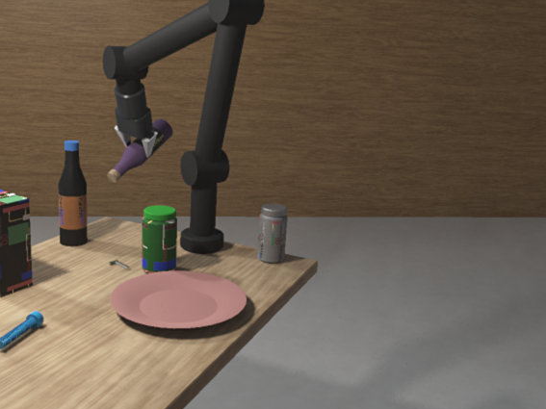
Operator: Work out how far the jar @ (159,239) is from the camera's viewpoint. I need it in feet. Use a full sentence.
Robot: The camera is separated from the jar @ (159,239) by 4.0 ft.
Operator: Length of the straight line joining the point at (290,385) and the bottle @ (72,199), in feet? Use a full sentence.
Robot: The point at (290,385) and the bottle @ (72,199) sit about 4.3 ft from each other.
Operator: distance camera the bottle @ (72,199)
I need it in feet. Use a full sentence.
Robot: The bottle @ (72,199) sits 4.4 ft from the camera.
